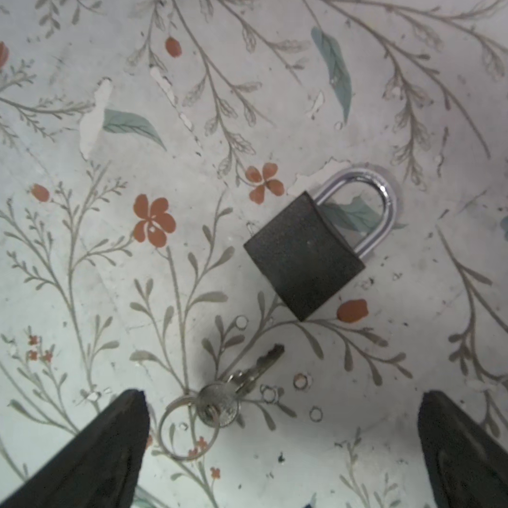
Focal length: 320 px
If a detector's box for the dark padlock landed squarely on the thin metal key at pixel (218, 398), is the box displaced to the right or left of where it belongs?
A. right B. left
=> B. left
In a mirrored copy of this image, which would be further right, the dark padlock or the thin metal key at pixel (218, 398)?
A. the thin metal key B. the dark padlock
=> A. the thin metal key
